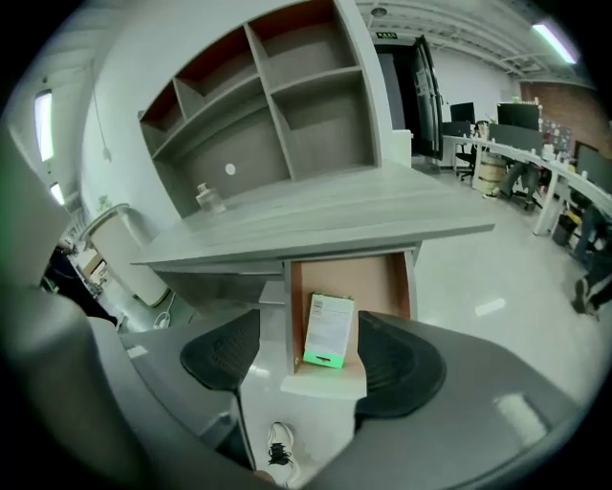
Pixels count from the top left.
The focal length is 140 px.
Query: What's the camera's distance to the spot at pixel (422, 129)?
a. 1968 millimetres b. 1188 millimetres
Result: a
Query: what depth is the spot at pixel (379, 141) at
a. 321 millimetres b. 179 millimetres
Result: a
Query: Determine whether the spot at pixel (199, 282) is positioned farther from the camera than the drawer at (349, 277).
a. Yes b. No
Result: a
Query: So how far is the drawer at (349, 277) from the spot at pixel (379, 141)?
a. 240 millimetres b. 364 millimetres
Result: b
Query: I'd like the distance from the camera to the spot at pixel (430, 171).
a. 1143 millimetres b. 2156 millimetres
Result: b
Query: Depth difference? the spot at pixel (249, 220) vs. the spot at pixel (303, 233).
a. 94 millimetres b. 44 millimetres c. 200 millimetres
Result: a
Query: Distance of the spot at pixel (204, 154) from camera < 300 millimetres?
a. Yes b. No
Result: b
